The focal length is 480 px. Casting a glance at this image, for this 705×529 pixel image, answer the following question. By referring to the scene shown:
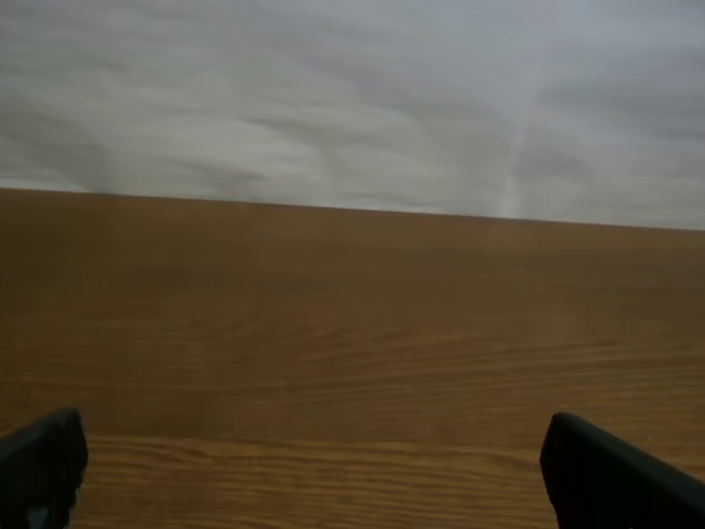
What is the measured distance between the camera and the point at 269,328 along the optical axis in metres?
0.41

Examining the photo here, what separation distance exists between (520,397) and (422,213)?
13.31 inches

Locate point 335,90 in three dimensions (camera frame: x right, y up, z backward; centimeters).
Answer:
(-2.1, 20.9, -57.2)

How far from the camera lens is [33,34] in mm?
504

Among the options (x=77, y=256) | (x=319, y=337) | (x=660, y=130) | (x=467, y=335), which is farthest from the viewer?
(x=660, y=130)

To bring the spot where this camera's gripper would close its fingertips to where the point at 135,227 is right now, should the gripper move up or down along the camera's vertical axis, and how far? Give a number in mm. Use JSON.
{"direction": "up", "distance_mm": 80}

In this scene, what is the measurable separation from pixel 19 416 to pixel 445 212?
0.54 m

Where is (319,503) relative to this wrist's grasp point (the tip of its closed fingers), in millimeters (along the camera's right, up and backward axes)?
(-10, -101, -176)

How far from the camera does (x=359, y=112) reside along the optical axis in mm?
589

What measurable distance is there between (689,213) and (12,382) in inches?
32.13

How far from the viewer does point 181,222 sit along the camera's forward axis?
56.1 cm

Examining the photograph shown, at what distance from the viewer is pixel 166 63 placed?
0.54 metres

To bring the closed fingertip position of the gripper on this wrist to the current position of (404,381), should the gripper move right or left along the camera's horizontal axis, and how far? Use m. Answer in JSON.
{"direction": "right", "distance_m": 0.048}

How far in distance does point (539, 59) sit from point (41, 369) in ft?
1.97

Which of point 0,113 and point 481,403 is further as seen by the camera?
point 0,113

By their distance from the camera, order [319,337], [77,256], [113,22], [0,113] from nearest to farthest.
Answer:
1. [319,337]
2. [77,256]
3. [113,22]
4. [0,113]

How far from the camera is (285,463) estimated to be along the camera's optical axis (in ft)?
0.96

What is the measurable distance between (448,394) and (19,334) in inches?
13.51

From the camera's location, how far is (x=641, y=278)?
1.841 ft

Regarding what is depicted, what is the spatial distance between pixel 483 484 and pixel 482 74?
461mm

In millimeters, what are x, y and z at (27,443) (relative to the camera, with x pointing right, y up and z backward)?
(-56, -31, -77)

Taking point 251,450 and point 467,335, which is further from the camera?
point 467,335

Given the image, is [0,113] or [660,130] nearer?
[0,113]

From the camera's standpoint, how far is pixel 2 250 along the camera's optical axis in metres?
0.46

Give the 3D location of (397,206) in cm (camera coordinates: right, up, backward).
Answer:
(5.9, 7.9, -65.7)

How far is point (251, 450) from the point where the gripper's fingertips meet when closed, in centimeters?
22.3

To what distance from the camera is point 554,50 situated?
0.57m
